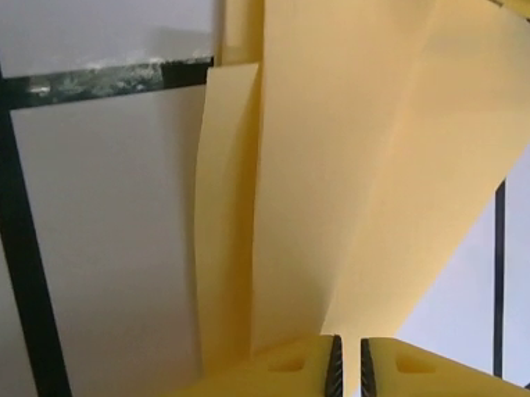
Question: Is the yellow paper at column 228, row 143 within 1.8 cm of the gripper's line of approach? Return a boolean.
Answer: False

